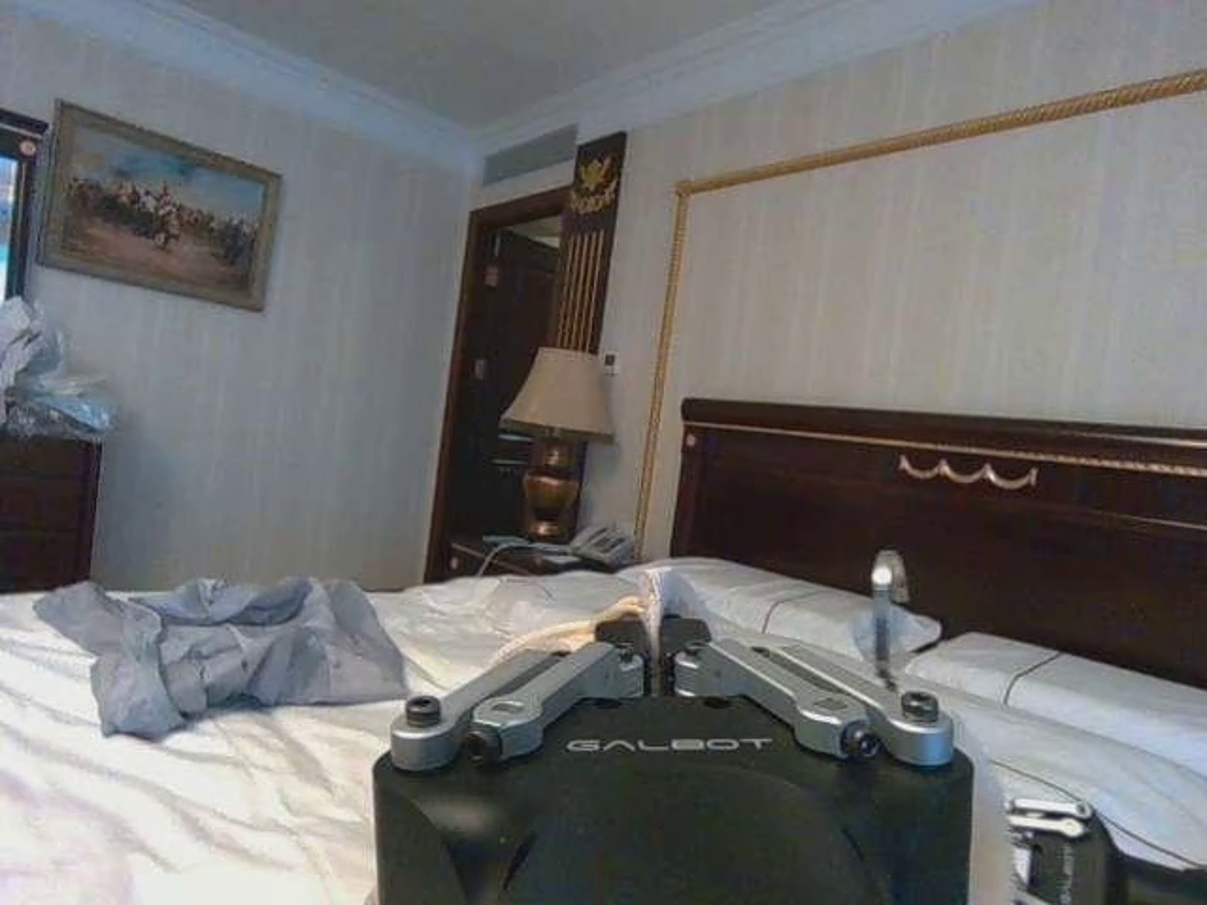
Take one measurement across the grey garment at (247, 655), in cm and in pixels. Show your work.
Real size: about 41.6 cm
Edge pixels: (96, 660), (396, 651)
Size in pixels = sqrt((396 - 96)^2 + (660 - 651)^2) = 300 px
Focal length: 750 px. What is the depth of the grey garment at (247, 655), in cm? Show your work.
Distance from the camera = focal length * real size / size in pixels = 750 * 41.6 / 300 = 104.0 cm
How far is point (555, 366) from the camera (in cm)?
273.3
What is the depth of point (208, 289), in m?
3.12
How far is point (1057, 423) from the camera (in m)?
1.74
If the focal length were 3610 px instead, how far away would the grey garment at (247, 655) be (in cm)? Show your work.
Distance from the camera = focal length * real size / size in pixels = 3610 * 41.6 / 300 = 500.6 cm
